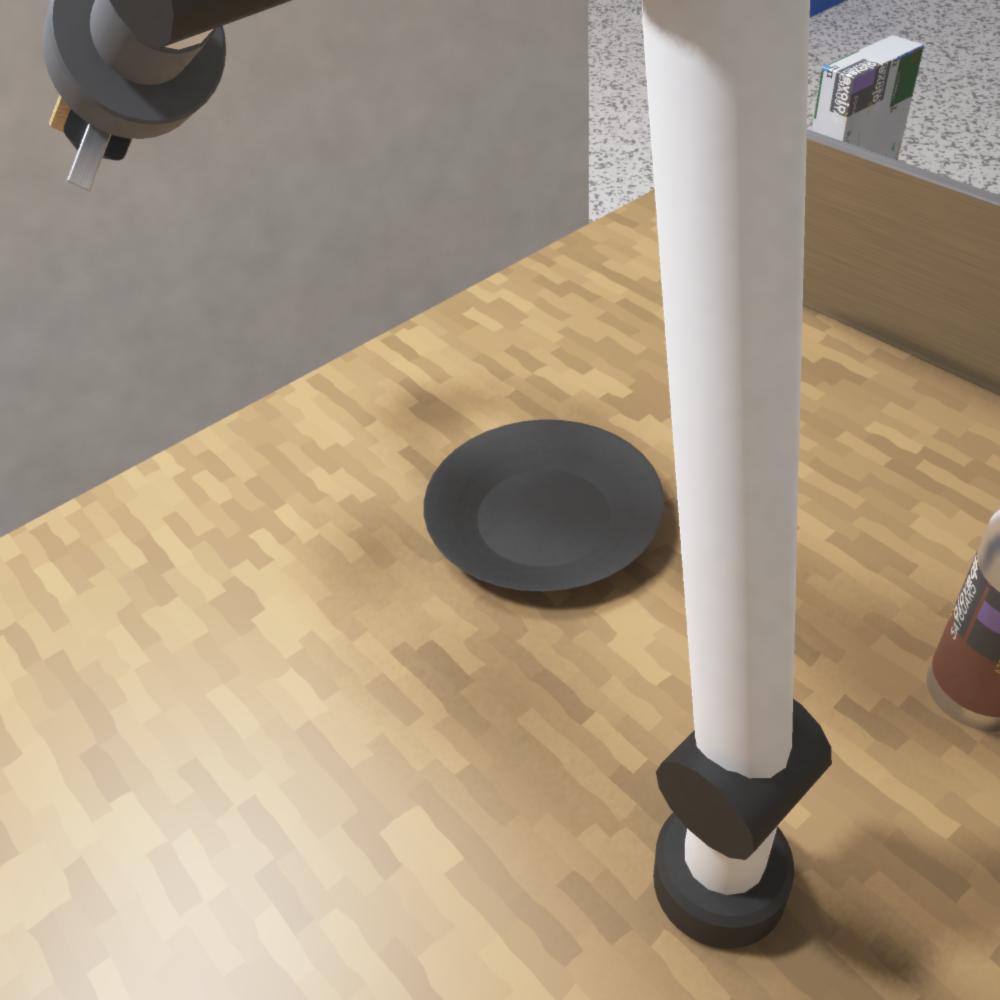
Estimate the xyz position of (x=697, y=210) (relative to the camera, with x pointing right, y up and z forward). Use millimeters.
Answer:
(52, 77, 263)

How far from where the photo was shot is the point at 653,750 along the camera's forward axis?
0.590m

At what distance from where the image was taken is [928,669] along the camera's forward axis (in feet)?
2.011

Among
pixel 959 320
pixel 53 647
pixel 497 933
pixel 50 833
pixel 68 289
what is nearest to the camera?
pixel 497 933

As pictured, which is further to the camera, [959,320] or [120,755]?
[959,320]

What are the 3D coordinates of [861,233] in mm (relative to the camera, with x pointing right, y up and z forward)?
(277, 204, 757)

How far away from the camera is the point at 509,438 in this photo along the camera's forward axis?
2.519 ft

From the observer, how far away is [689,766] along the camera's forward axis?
420 millimetres

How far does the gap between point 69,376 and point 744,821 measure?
0.877 meters

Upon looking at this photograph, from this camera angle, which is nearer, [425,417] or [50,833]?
[50,833]

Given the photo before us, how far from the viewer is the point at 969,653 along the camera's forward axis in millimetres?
554

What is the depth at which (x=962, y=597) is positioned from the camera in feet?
1.808

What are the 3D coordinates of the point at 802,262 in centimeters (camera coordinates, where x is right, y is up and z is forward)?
(8.7, 6.8, 28.4)

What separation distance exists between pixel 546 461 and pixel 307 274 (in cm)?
54.2

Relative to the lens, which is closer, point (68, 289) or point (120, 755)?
point (120, 755)

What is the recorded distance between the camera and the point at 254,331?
1.164m

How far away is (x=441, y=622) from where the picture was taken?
2.192 feet

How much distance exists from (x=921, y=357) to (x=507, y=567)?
1.342 ft

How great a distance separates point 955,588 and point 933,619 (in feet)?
0.109

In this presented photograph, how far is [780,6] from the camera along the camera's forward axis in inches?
9.11

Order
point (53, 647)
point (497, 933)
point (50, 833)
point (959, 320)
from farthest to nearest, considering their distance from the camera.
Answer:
point (959, 320) > point (53, 647) > point (50, 833) > point (497, 933)

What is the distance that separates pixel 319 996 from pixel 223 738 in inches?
6.78

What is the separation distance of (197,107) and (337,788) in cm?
37.7
